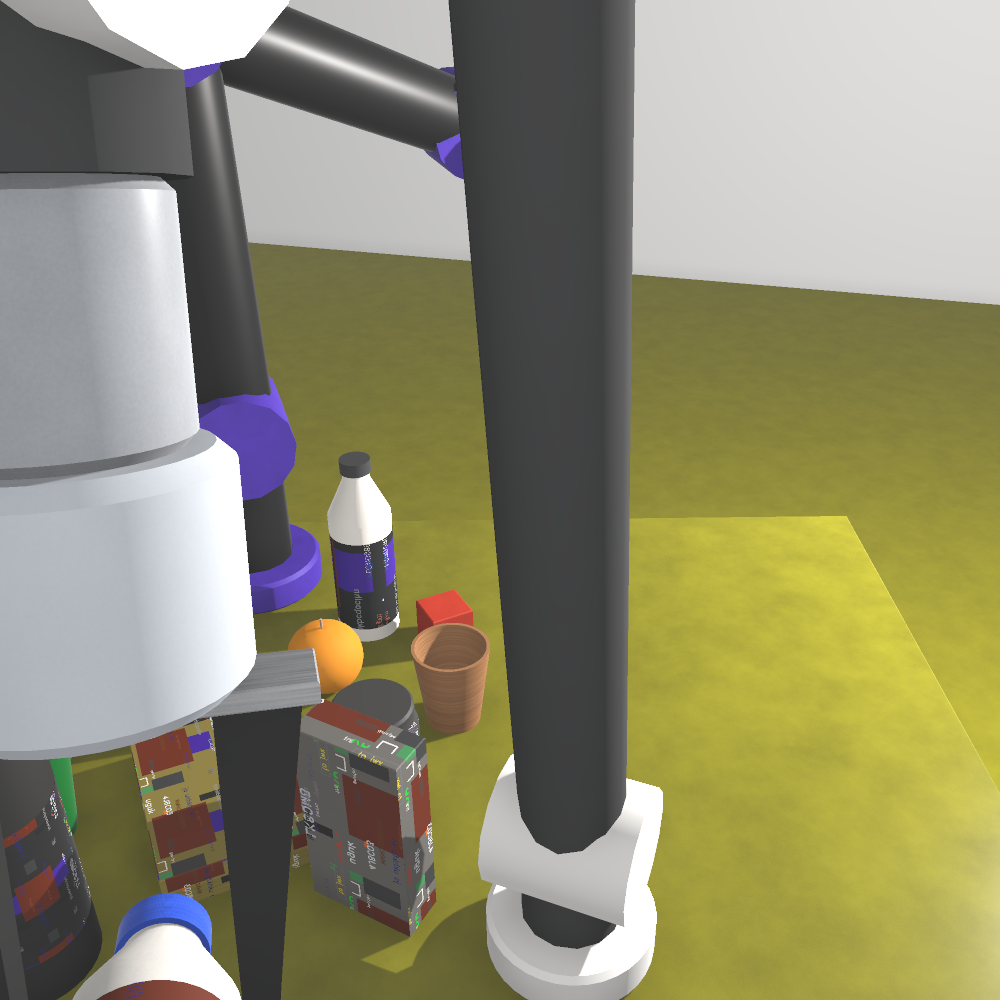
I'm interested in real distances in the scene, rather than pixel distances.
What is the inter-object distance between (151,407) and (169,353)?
13 mm

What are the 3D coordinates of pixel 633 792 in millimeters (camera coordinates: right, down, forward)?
(87, 190, 684)

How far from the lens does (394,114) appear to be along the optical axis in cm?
105.8

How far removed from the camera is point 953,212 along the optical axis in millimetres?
3622

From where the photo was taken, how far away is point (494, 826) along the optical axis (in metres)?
0.68

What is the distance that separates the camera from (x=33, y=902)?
26.89 inches

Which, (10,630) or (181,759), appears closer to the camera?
(10,630)

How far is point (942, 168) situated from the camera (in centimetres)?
356.7

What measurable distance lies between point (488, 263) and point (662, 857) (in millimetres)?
556

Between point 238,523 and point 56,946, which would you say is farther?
point 56,946

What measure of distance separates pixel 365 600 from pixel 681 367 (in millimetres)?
2387

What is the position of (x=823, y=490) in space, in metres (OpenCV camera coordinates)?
(0.794, -0.023, 2.590)

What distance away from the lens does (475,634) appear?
95.4 centimetres

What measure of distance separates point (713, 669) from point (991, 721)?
3.588ft

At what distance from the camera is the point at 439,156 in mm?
1136

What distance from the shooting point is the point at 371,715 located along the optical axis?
2.591 ft
